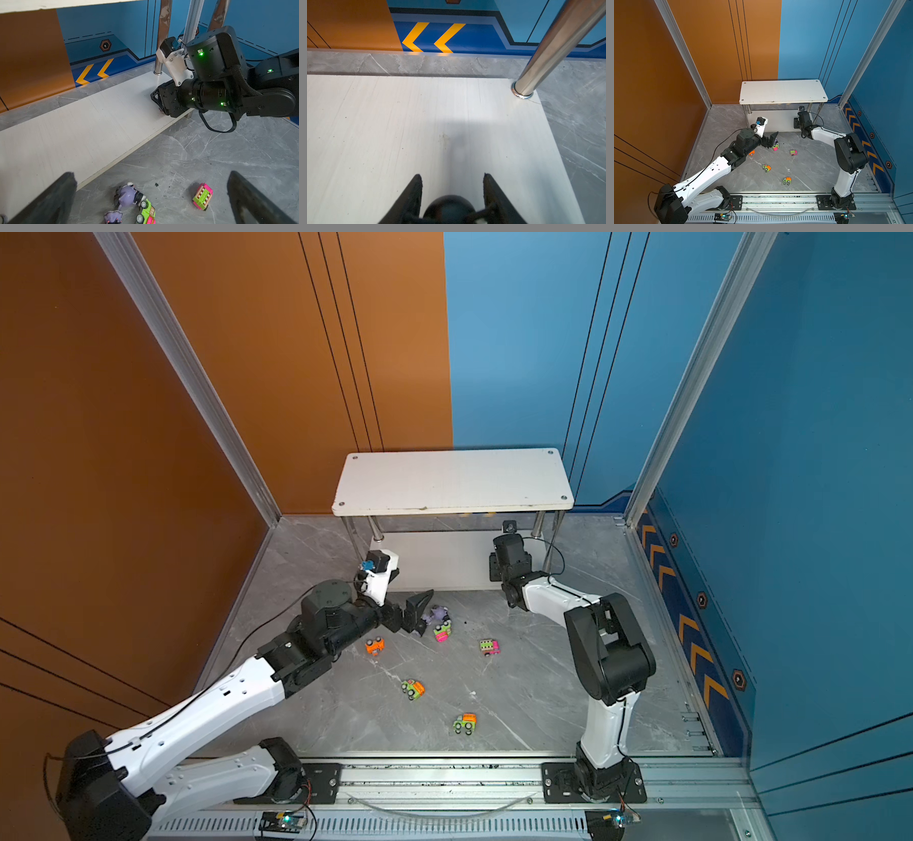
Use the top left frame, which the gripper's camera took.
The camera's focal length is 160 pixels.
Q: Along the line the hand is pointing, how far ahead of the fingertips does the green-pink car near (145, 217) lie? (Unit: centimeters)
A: 9.9 cm
